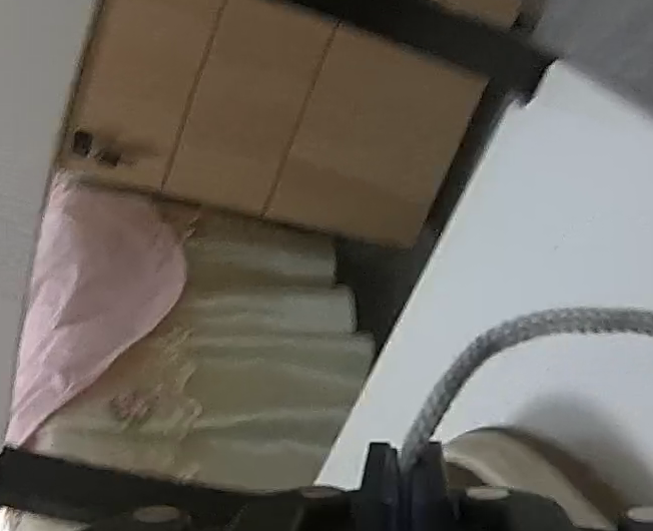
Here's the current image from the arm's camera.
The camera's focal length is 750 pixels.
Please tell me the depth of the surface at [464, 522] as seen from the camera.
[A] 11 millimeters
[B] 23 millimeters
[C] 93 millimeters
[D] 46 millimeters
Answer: [C] 93 millimeters
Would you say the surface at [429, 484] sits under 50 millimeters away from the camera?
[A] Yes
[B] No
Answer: [B] No
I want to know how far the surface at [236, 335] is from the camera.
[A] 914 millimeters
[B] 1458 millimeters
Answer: [A] 914 millimeters
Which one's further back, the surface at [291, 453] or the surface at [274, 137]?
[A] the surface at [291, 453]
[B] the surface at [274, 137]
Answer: [B] the surface at [274, 137]
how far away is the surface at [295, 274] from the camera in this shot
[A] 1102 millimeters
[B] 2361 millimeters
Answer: [A] 1102 millimeters
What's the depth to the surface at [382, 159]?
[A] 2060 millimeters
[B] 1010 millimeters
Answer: [B] 1010 millimeters
